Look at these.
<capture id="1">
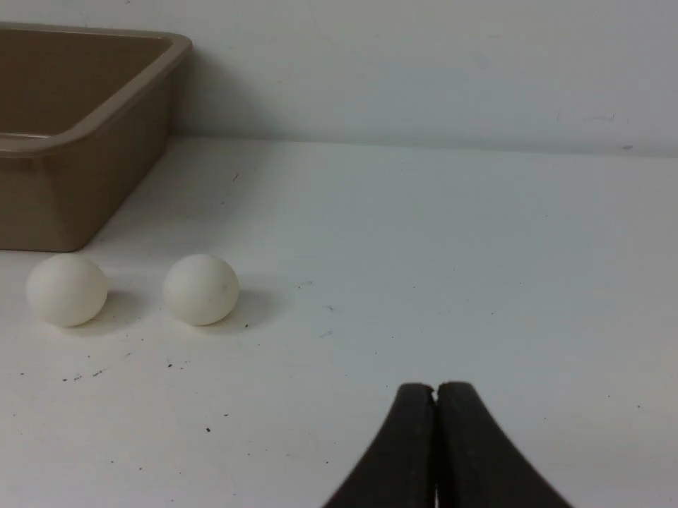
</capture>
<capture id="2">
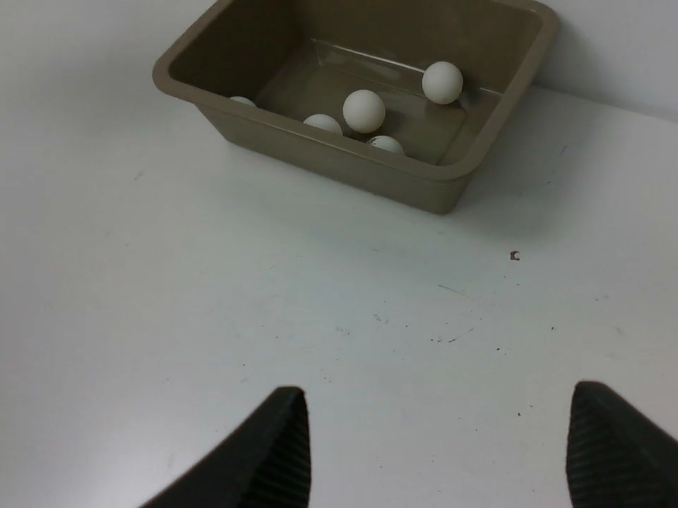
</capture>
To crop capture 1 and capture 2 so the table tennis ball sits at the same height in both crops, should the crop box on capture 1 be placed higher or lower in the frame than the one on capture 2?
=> lower
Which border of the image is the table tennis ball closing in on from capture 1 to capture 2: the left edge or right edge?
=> right edge
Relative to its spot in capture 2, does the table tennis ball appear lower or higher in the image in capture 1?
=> lower
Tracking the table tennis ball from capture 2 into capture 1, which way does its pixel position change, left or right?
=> left
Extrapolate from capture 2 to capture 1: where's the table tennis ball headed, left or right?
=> left
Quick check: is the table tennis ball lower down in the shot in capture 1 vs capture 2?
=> yes
